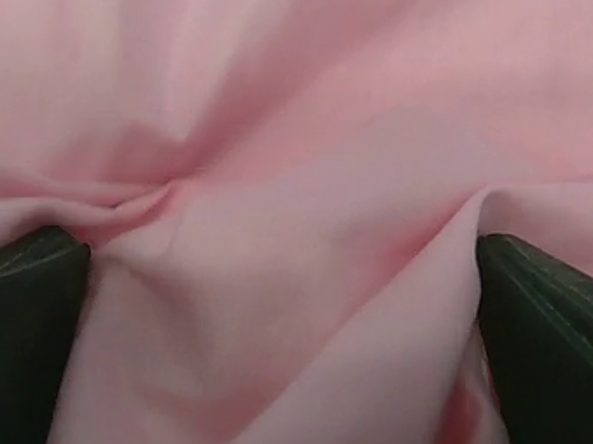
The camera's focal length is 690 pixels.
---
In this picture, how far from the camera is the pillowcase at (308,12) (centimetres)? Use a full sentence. The scene depth at the pillowcase at (308,12) is 15.3 cm.
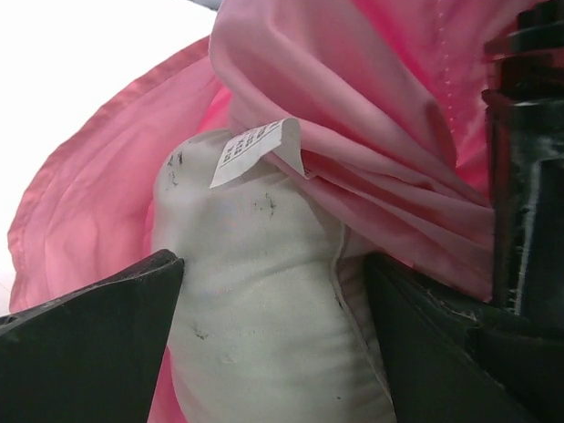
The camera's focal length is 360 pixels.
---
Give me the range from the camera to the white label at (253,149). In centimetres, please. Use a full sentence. The estimated depth of the white label at (253,149) from the camera is 10.7 cm.
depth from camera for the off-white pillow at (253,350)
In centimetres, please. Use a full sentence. The off-white pillow at (253,350) appears at a camera distance of 12.0 cm.
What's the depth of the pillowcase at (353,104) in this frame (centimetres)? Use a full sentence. The distance between the lens and the pillowcase at (353,104) is 11.2 cm.
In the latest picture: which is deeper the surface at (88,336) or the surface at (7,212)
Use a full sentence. Given the surface at (88,336) and the surface at (7,212), the farther one from the lens is the surface at (7,212).
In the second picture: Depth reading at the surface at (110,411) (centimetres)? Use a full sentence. Judging by eye, the surface at (110,411) is 8.7 cm from the camera.
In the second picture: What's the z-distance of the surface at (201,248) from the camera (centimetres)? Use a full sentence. Judging by eye, the surface at (201,248) is 13.1 cm from the camera.
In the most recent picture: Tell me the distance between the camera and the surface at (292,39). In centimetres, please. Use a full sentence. The scene depth at the surface at (292,39) is 12.1 cm.
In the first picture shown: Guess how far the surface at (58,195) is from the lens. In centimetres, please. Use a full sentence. The distance from the camera to the surface at (58,195) is 13.7 cm.
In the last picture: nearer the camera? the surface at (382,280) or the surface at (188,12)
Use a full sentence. Out of the surface at (382,280) and the surface at (188,12), closest to the camera is the surface at (382,280).
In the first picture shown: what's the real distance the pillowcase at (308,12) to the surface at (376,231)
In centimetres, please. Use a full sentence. Taking depth into account, the pillowcase at (308,12) and the surface at (376,231) are 5.3 cm apart.
